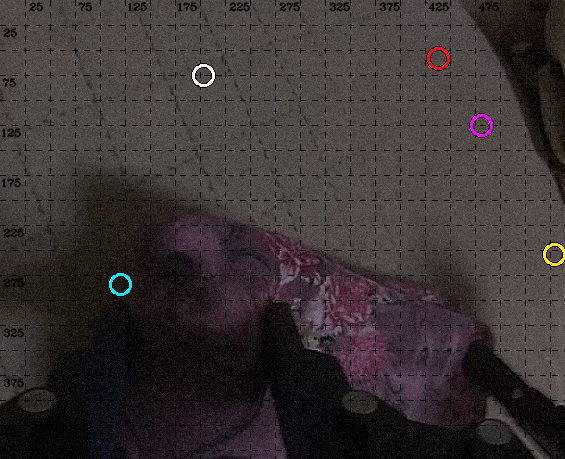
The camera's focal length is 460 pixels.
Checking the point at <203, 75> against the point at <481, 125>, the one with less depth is the point at <203, 75>.
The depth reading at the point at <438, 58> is 34.5cm.
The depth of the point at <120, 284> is 14.9cm.
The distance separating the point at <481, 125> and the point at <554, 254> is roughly 20.3cm.
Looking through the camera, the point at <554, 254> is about 46.5cm away.
